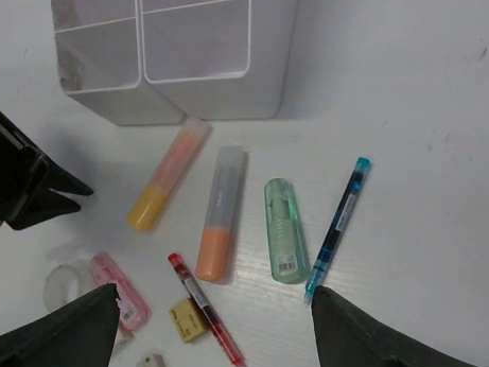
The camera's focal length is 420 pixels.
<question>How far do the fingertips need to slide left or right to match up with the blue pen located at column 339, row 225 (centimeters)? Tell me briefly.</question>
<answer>Something like 8.7 centimeters to the right.</answer>
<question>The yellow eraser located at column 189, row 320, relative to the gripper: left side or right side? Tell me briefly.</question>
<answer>I'm going with left.</answer>
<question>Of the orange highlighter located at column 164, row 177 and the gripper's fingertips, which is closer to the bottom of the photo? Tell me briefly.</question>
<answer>The gripper's fingertips are nearer the bottom of the photo than the orange highlighter located at column 164, row 177.</answer>
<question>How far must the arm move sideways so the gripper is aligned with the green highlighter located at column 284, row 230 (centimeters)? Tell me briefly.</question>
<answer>I'd say 4.7 centimeters to the right.</answer>
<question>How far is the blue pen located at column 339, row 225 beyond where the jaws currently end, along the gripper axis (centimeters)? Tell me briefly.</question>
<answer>13.1 centimeters more.</answer>
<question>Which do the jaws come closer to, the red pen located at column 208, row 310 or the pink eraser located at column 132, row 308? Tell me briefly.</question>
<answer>The nearer one: the red pen.</answer>
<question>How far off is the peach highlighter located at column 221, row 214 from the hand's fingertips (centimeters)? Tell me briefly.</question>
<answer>20.2 centimeters.</answer>
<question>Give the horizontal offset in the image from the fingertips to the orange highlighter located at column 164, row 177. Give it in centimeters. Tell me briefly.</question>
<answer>Looks like 5.5 centimeters to the left.</answer>
